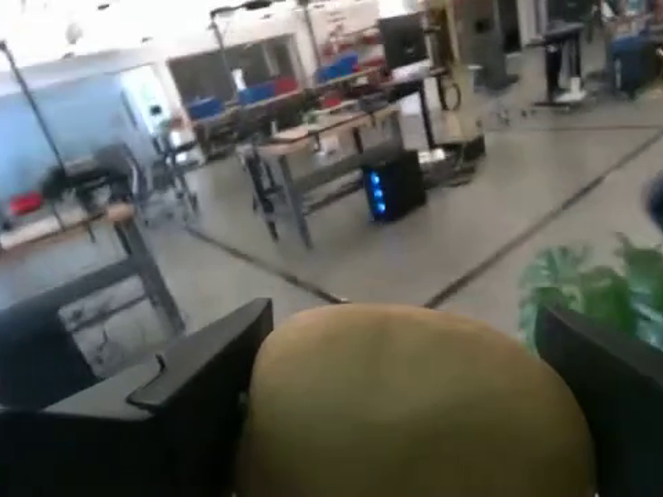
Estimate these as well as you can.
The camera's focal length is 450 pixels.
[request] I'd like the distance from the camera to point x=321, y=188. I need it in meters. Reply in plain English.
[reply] Maybe 4.36 metres.
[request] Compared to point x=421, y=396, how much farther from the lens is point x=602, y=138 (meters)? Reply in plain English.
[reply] Something like 4.06 metres.
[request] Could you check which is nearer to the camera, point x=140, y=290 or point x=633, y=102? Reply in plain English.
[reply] Point x=140, y=290.
